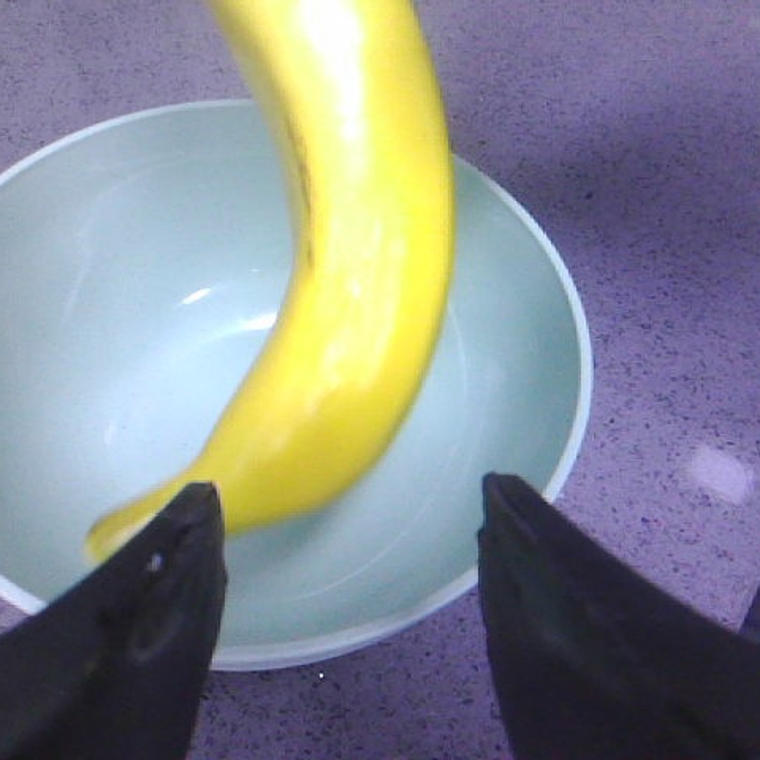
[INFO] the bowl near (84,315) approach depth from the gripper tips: 17.7 cm
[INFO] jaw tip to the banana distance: 9.9 cm
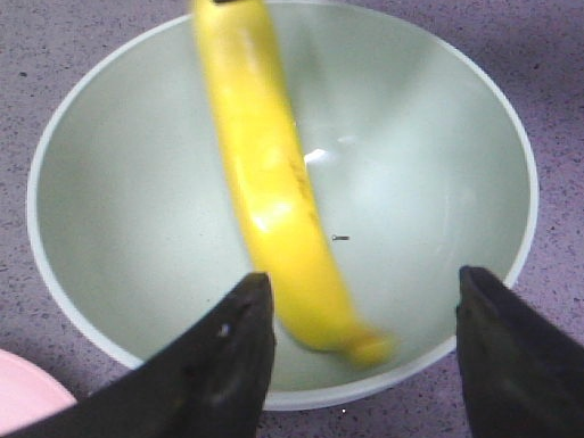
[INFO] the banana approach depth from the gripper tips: 14.9 cm
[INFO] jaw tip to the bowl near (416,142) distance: 20.1 cm
